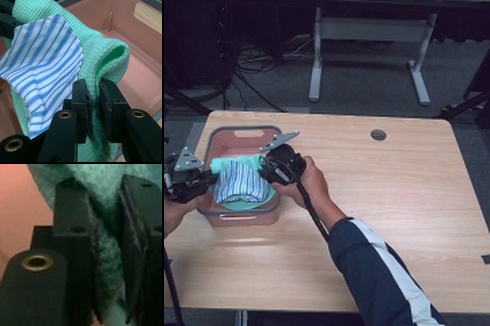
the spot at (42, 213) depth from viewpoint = 23.0 centimeters
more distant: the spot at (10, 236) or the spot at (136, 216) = the spot at (10, 236)
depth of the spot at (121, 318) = 10.2 centimeters
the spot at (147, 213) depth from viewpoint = 8.5 centimeters
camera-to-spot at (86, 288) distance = 8.2 centimeters
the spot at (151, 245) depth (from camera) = 7.7 centimeters
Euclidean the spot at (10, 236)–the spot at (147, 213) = 15.4 centimeters
